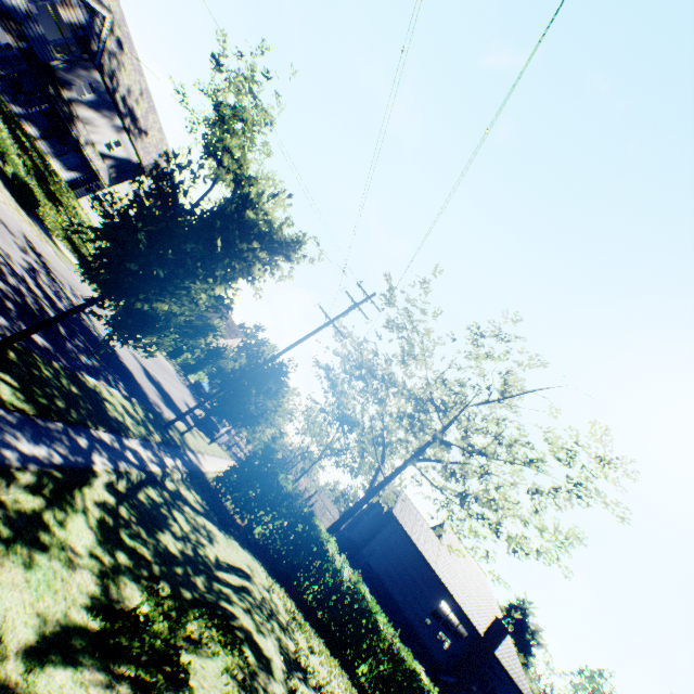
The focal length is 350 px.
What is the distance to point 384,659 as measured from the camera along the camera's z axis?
594 inches

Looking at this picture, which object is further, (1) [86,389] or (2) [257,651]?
(1) [86,389]

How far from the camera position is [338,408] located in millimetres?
56344

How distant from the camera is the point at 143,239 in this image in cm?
571

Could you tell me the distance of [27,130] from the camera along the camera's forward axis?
86.6ft

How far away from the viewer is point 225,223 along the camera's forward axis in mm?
6656

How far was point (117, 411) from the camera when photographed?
34.6 ft

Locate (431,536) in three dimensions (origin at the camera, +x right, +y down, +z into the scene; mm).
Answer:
(6789, 15286, 28031)

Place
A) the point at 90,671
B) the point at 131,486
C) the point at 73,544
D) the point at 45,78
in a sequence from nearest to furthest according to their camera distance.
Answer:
the point at 90,671 < the point at 73,544 < the point at 131,486 < the point at 45,78

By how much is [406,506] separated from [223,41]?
38975mm

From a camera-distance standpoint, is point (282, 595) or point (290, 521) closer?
point (282, 595)

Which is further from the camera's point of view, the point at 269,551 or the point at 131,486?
the point at 269,551

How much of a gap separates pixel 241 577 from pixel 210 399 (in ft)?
24.5

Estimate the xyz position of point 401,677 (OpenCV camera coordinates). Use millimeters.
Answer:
(2378, 14340, 15070)

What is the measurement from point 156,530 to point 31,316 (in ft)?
21.8

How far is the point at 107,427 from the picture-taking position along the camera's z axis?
9.02 metres

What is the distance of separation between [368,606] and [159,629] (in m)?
13.1

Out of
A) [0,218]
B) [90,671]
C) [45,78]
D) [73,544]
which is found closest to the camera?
[90,671]

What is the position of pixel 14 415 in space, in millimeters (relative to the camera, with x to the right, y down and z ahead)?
(-5433, 1126, 5672)

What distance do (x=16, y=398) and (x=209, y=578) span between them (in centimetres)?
613

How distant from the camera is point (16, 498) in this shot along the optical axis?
475 cm

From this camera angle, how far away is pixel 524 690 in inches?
944

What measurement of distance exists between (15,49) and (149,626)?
3396 cm
